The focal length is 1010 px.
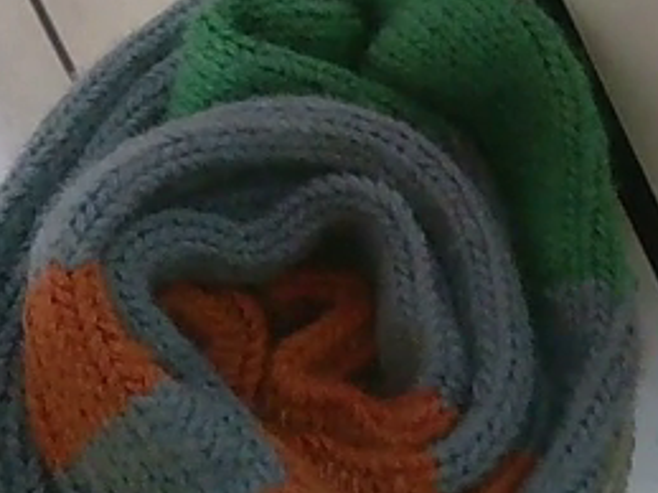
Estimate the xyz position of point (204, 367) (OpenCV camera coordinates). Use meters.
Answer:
(-0.009, 0.009, 0.076)

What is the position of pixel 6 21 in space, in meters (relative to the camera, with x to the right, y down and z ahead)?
(-0.059, -0.041, 0.181)

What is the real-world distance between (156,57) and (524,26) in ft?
0.11

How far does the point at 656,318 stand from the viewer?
0.10 m

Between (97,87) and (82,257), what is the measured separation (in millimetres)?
24

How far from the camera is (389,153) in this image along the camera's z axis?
3.18 inches

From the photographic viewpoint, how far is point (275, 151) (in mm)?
80

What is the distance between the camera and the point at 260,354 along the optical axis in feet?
0.26

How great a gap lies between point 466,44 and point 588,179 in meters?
0.02

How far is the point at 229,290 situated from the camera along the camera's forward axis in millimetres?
82

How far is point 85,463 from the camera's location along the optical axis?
7.2 centimetres

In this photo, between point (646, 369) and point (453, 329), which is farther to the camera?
point (646, 369)

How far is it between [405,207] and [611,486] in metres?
0.03

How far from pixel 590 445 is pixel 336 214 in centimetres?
2.7

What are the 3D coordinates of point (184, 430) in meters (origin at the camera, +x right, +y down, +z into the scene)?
(-0.010, 0.013, 0.072)

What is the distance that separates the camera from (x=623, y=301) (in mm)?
83

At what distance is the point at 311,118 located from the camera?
0.263ft

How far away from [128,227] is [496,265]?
29 millimetres

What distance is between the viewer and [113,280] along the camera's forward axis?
0.07 meters
